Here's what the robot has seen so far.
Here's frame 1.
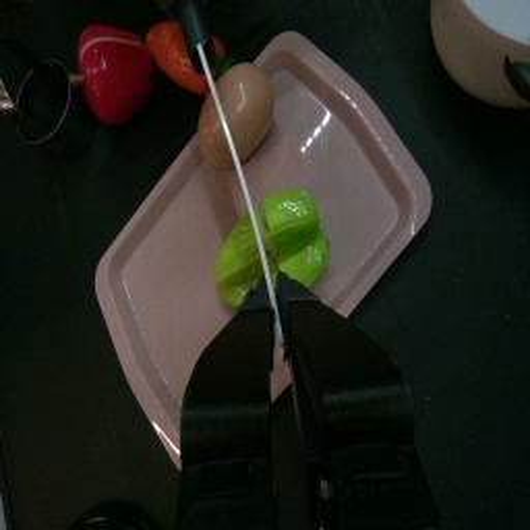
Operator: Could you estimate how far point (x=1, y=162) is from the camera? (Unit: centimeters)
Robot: 31.9
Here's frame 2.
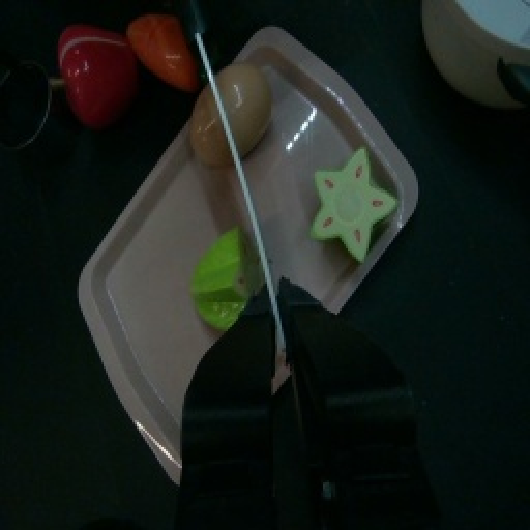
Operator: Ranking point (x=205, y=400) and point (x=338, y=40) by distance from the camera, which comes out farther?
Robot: point (x=338, y=40)
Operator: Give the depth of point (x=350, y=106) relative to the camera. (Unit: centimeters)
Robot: 22.3
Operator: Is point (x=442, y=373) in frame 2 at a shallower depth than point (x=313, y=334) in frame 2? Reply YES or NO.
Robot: NO
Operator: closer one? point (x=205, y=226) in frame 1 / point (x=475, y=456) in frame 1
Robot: point (x=475, y=456) in frame 1
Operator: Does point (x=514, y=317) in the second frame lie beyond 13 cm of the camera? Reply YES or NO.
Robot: YES
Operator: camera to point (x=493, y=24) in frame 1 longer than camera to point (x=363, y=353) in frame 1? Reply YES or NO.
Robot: YES
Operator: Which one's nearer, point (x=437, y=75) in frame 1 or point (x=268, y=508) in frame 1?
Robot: point (x=268, y=508) in frame 1
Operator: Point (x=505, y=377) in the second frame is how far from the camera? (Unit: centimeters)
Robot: 18.7
